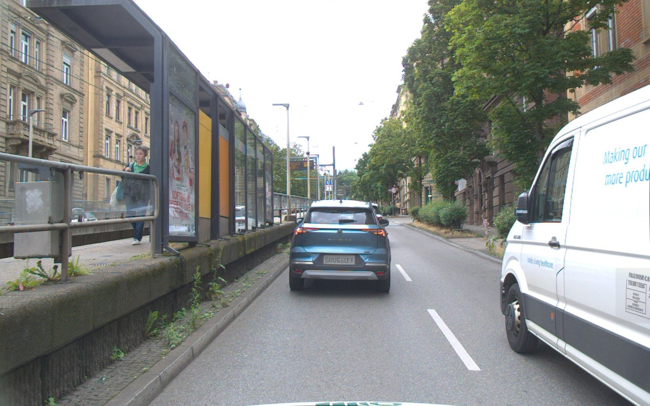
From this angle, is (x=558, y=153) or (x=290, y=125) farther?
(x=290, y=125)

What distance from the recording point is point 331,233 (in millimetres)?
8555

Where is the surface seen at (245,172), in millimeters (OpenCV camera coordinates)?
(-1800, -553, 11613)

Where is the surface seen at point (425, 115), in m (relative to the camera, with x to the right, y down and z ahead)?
(4.47, -3.78, 25.72)

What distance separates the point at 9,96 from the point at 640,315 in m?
37.8

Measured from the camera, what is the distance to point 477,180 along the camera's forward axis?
33.2 meters

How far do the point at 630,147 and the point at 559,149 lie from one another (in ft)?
4.48

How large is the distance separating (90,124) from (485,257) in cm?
3930

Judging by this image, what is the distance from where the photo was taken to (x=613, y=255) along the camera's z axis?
3821mm

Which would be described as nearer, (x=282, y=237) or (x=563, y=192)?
(x=563, y=192)

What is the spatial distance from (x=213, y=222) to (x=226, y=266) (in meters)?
1.38

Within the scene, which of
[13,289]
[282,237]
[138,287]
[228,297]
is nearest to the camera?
[13,289]

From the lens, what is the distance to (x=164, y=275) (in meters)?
5.67

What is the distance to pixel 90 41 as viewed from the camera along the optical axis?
780cm

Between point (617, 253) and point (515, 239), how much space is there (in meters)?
2.44

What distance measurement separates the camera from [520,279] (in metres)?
6.26

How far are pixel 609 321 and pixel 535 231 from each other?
1708mm

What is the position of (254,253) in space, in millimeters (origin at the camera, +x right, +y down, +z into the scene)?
(-1566, 1064, 11231)

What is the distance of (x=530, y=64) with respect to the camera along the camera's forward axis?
12.4 meters

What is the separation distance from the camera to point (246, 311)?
24.9ft

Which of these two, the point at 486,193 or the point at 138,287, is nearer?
the point at 138,287

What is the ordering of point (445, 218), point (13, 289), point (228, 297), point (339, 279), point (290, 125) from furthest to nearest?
point (445, 218), point (290, 125), point (339, 279), point (228, 297), point (13, 289)

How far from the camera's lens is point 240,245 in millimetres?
9593
